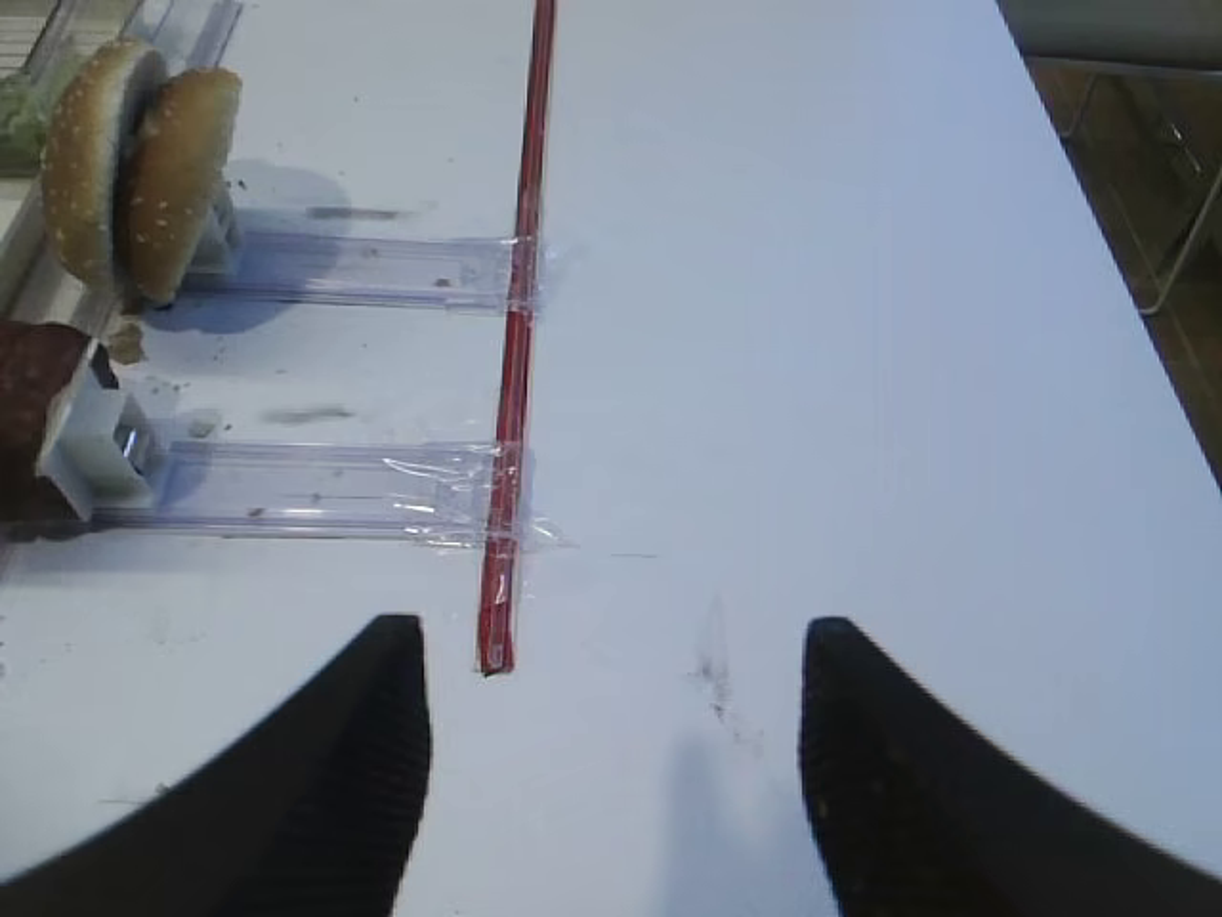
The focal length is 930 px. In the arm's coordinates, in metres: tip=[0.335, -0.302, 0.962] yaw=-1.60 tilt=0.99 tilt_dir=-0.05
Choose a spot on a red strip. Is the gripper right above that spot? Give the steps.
Red strip: pixel (514, 383)
Where the gripper would land: (588, 902)
Offset right in the image ≈ -0.032 m
Offset up in the image ≈ 0.181 m
Image right, in the arm's axes = (cos(yaw), sin(yaw)) = (cos(-1.60), sin(-1.60)) = (-0.029, -1.000)
Image up, in the arm's axes = (-sin(yaw), cos(yaw)) = (1.000, -0.029)
Move = offset right * image right + offset up * image up = -0.032 * (-0.029, -1.000) + 0.181 * (1.000, -0.029) = (0.182, 0.027) m
New position = tip + move = (0.335, -0.302) + (0.182, 0.027) = (0.517, -0.275) m
Length of the move = sqrt(0.182^2 + 0.027^2) = 0.184 m
Lined up (within 0.02 m)? 0.184 >= 0.02, so no
